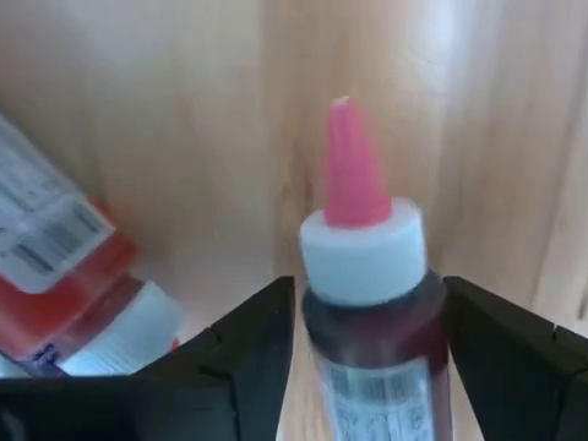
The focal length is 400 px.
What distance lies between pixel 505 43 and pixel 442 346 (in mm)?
71

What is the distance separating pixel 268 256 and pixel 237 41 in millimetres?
54

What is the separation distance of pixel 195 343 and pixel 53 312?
1.30 inches

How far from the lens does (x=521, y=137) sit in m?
0.09

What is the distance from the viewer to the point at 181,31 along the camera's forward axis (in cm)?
9.1

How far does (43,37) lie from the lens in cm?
9.4

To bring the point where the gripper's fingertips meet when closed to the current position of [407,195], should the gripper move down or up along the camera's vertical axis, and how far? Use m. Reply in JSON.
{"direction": "up", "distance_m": 0.026}

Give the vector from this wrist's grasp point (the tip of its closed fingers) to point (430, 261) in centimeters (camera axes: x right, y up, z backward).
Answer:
(1.7, 0.8, -0.1)

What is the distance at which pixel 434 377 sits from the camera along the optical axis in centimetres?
8.8

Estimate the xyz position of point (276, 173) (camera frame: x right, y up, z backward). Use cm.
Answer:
(-0.4, 1.2, -10.2)

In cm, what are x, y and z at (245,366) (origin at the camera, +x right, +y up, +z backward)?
(-0.8, -2.4, -6.5)

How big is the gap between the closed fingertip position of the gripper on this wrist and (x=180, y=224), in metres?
0.05

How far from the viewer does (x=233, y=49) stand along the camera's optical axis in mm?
92

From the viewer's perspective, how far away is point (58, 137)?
0.337 feet

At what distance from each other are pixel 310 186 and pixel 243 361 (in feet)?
0.17

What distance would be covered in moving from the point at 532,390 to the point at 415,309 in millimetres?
27

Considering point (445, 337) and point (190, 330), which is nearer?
point (445, 337)

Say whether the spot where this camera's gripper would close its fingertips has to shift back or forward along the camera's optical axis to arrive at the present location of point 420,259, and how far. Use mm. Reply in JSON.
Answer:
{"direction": "back", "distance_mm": 21}

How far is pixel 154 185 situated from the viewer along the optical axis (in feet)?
0.35

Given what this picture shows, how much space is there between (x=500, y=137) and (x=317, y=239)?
0.173 ft

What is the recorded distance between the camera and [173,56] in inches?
3.68

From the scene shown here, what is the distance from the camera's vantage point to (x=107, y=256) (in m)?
0.09

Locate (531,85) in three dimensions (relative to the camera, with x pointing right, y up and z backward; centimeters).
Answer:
(5.6, 3.2, -8.9)

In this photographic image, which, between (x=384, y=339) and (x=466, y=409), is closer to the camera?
(x=384, y=339)
